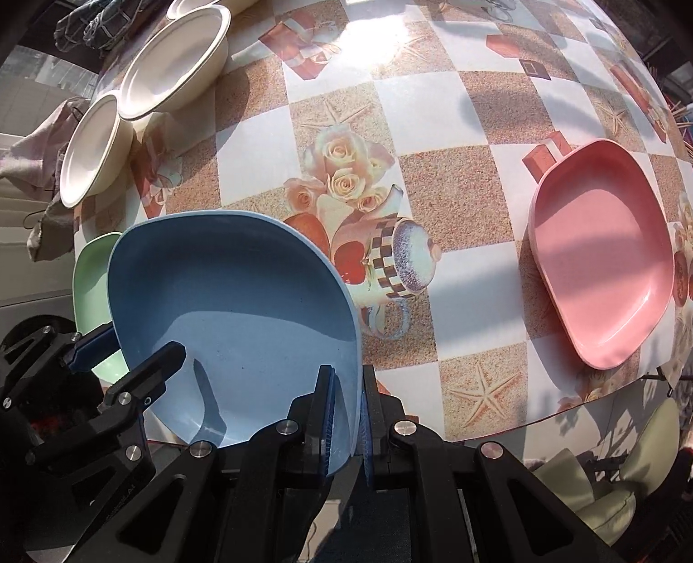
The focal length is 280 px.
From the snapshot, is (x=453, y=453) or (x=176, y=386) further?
(x=176, y=386)

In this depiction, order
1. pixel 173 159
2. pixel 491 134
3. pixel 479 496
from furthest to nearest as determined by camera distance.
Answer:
pixel 173 159 → pixel 491 134 → pixel 479 496

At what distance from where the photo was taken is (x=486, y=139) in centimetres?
13.0

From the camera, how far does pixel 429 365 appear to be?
0.477 ft

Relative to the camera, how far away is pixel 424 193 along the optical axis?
13.9 cm

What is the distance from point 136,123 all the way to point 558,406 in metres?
0.409

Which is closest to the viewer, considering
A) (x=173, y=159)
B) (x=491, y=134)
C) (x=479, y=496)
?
(x=479, y=496)

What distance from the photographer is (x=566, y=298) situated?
0.124 m

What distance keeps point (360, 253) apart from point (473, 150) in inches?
3.44

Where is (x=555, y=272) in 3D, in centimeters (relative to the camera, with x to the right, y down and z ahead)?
(11.8, -0.7, 12.6)

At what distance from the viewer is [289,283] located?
0.122 meters

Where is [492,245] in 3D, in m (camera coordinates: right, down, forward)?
(0.077, -0.020, 0.134)

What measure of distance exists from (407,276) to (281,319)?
6.8 cm

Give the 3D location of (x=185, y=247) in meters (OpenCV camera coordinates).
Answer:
(-0.079, -0.018, 0.121)

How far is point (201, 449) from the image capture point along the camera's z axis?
0.193ft

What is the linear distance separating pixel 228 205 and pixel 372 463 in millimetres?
160

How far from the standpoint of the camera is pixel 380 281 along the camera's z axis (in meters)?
0.147

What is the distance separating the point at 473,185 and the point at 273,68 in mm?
153

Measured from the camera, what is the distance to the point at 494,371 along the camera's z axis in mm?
138

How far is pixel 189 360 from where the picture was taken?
14.1cm

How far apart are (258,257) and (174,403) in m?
0.110

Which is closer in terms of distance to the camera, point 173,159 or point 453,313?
point 453,313
